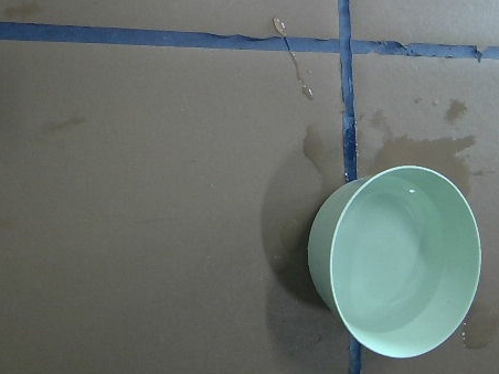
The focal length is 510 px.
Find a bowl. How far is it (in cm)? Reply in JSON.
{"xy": [395, 256], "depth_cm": 36.2}
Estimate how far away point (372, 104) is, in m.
0.373
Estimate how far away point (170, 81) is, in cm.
32.1
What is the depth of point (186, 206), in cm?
32.1
